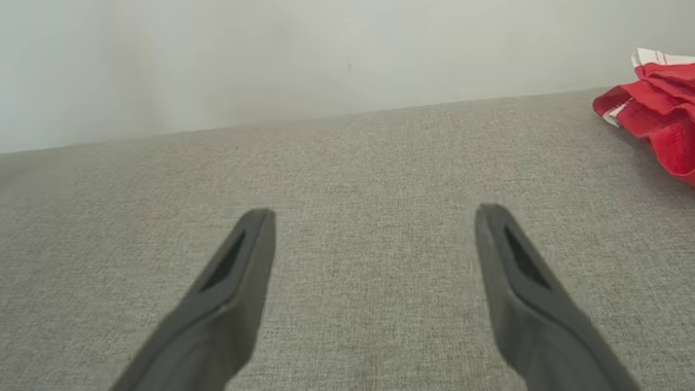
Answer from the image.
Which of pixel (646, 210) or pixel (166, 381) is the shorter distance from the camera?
pixel (166, 381)
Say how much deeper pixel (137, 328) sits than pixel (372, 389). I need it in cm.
4.6 centimeters
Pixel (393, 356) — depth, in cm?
20.3 centimeters
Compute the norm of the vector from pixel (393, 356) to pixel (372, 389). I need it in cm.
1.5 centimeters
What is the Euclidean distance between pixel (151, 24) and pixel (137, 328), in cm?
42.0 centimeters
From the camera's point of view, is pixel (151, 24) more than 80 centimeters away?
no
